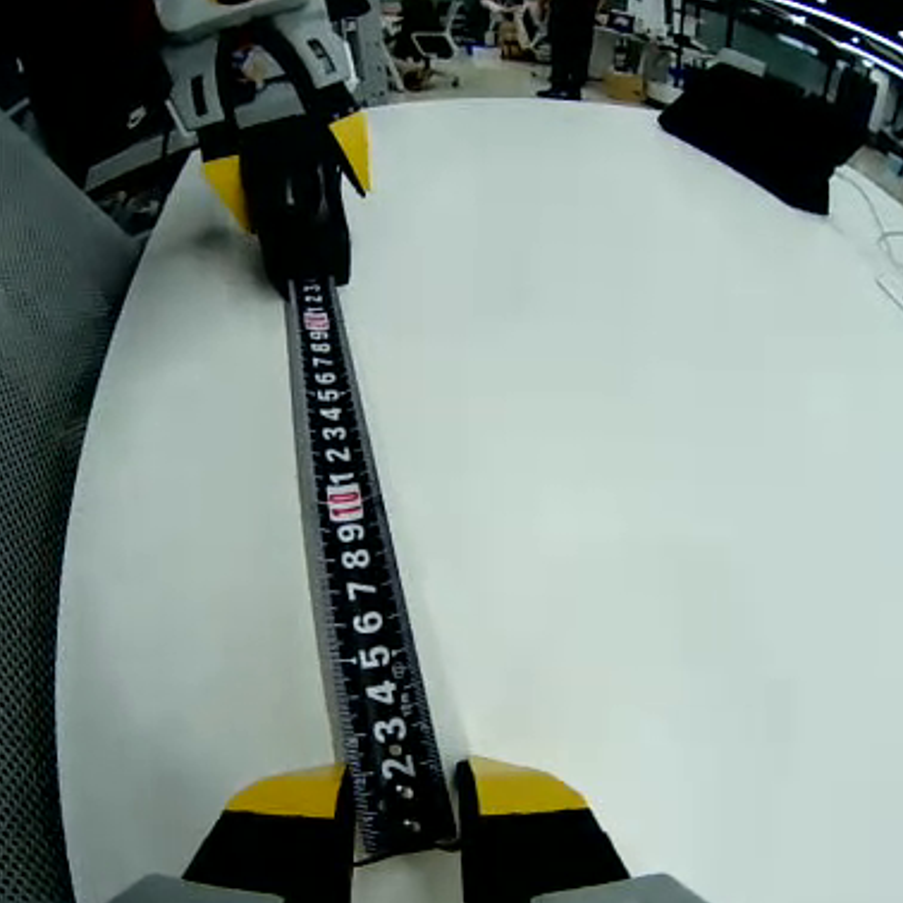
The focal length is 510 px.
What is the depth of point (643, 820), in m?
0.11
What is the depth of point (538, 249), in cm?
24.6
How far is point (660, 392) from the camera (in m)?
0.19
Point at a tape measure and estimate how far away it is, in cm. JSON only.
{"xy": [369, 662], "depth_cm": 13.1}
